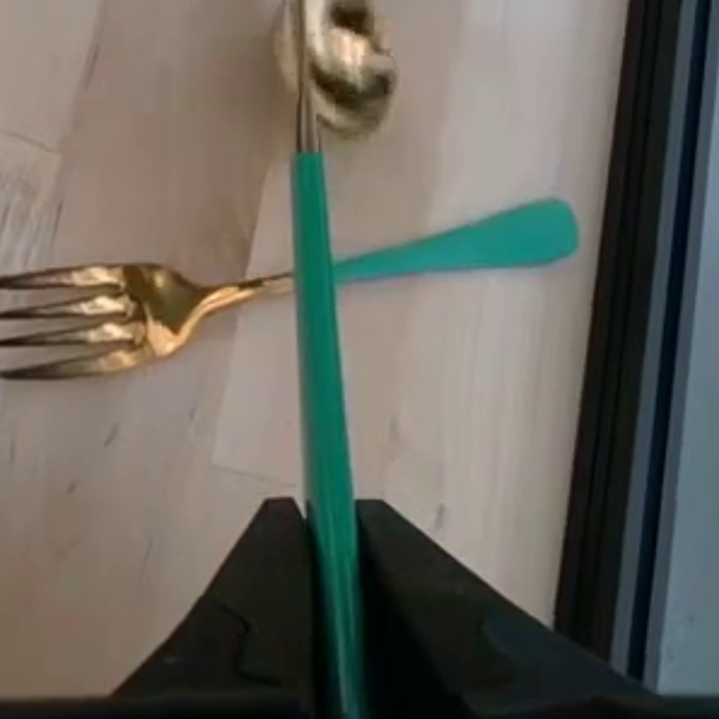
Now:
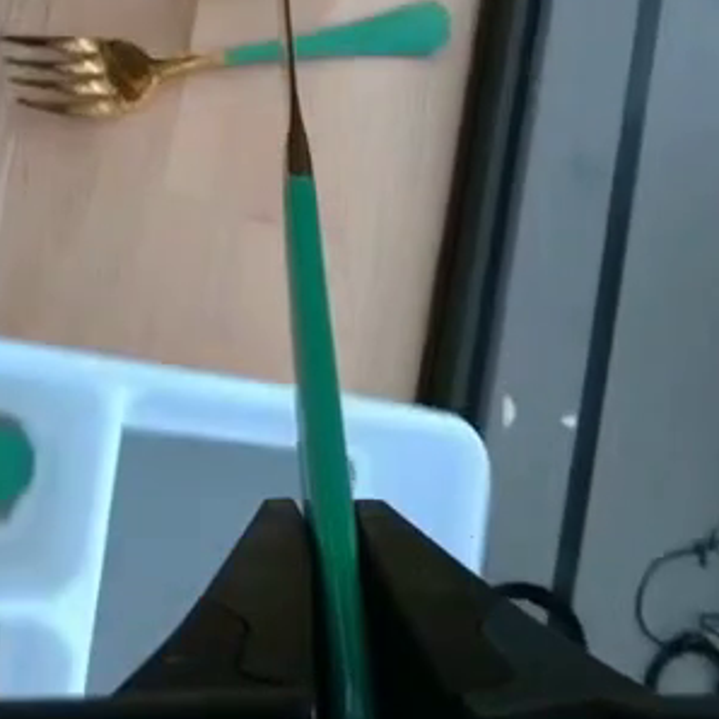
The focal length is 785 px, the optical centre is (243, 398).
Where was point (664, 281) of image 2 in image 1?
out of view
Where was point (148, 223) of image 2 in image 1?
[183, 515]
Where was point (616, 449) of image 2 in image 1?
[683, 611]
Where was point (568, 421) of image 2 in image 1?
hidden
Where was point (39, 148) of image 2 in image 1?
[32, 420]
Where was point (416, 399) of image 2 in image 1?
out of view
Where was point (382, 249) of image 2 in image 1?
[498, 522]
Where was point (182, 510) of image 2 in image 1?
out of view
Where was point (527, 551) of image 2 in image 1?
out of view
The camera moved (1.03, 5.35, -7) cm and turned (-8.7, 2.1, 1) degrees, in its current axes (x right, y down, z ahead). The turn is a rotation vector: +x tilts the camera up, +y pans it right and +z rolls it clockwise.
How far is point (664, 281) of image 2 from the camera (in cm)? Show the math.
In image 1: out of view, so can't triangulate
Depth ≈ 170.5 cm
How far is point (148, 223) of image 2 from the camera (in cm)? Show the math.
In image 1: (183, 515)
Lens distortion: small
Without the rotation = (183, 515) rotated by (8.7, -2.1, -1) degrees = (156, 396)
Disparity in y = 396 - 223 = 173 px
Pixels from centre = 396 - 398 = -2 px
Depth = (focal length × move down - pixels from centre × move ahead) / disparity = (785 × 5.35 - (-2) × (-7)) / 173 = (4199.75 - 14) / 173 = 4185.75 / 173 = 24.2 cm
